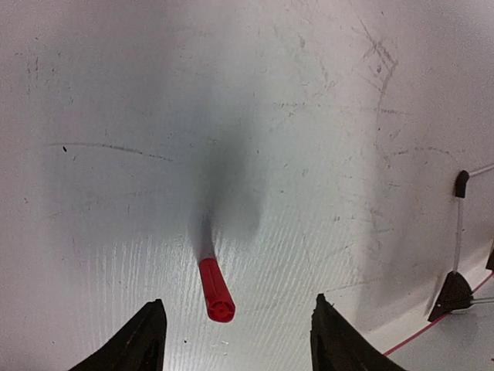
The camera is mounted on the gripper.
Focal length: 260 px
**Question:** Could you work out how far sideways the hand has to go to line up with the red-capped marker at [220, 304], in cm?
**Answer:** Left 0.9 cm

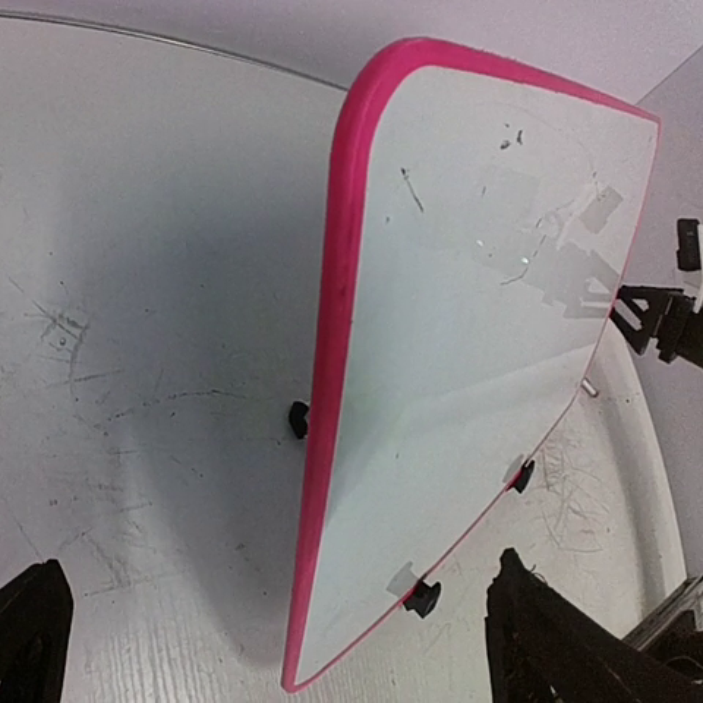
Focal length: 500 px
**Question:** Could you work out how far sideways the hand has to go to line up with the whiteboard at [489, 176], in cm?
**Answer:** Right 5.9 cm

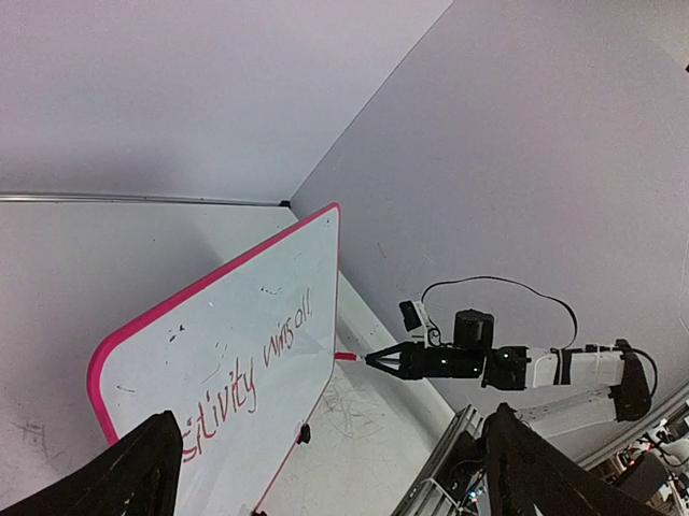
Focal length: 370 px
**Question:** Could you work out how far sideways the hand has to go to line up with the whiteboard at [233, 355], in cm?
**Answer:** Left 8.1 cm

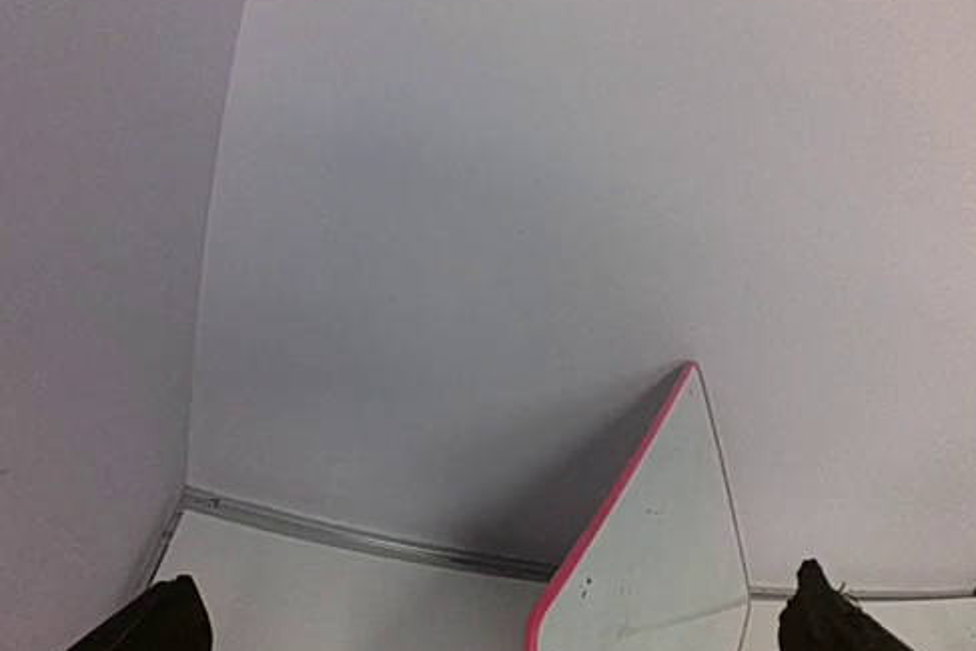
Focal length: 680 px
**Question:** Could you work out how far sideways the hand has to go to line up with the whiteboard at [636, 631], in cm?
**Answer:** Right 8.6 cm

